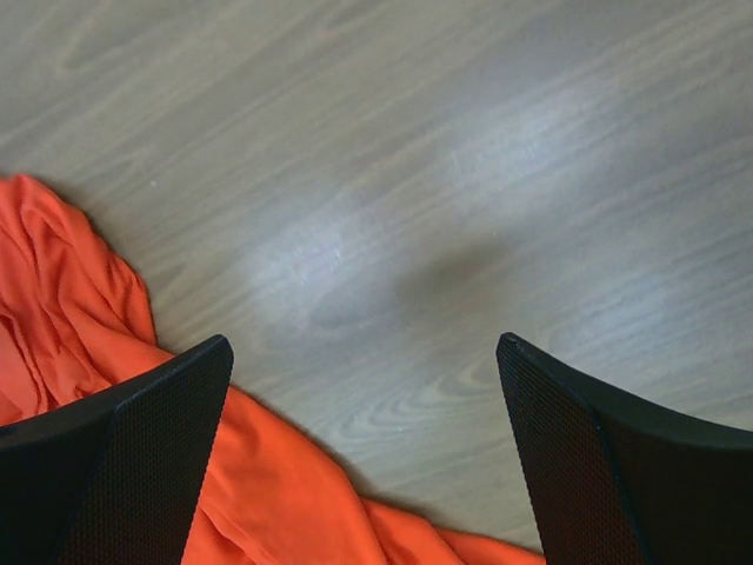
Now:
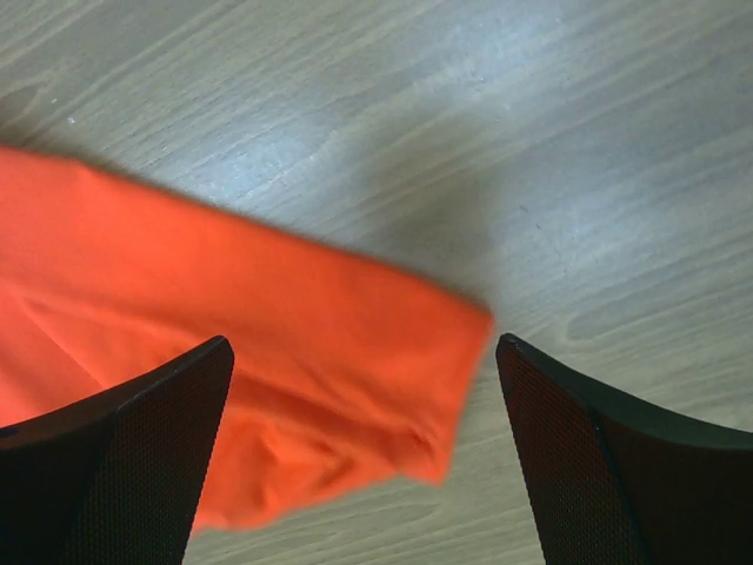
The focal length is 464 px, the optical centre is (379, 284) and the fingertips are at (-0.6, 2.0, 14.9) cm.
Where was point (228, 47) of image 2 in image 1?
[269, 126]
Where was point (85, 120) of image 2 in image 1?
[163, 183]
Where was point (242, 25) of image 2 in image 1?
[280, 110]
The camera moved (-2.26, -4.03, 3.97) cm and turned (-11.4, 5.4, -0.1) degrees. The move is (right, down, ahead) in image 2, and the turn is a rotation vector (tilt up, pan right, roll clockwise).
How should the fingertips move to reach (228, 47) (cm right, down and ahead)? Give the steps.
Same point in image 1: (269, 126)
Lens distortion: small
Without the rotation = (269, 126) rotated by (11.4, -5.4, 0.1) degrees = (209, 7)
Parallax in y = 7 - 47 = -40 px
Pixels from centre = 7 - 284 = -277 px
Depth = (focal length * move down - pixels from centre * move ahead) / parallax = (464 * (-4.03) - (-277) * 3.97) / (-40) = (-1869.92 - (-1099.69)) / (-40) = -770.23 / (-40) = 19.3 cm
Right of the camera = (x - centre x) * depth / focal length = (228 - 379) * 19.3 / 464 = -6.3 cm
Down from the camera = (y - centre y) * depth / focal length = (47 - 284) * 19.3 / 464 = -9.9 cm
Offset = (right, down, depth) - fingertips = (-6.3, -9.9, 19.3) - (-0.6, 2.0, 14.9) = (-5.7, -11.9, 4.4) cm
Between the fingers? no
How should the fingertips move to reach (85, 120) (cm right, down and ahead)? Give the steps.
Same point in image 1: (163, 183)
Lens distortion: small
Without the rotation = (163, 183) rotated by (11.4, -5.4, 0.1) degrees = (90, 71)
Parallax in y = 71 - 120 = -49 px
Pixels from centre = 71 - 284 = -213 px
Depth = (focal length * move down - pixels from centre * move ahead) / parallax = (464 * (-4.03) - (-213) * 3.97) / (-49) = (-1869.92 - (-845.61)) / (-49) = -1024.31 / (-49) = 20.9 cm
Right of the camera ~ -13.5 cm
Down from the camera ~ -7.5 cm
Offset = (right, down, depth) - fingertips = (-13.5, -7.5, 20.9) - (-0.6, 2.0, 14.9) = (-12.9, -9.5, 6.0) cm
Between the fingers? no
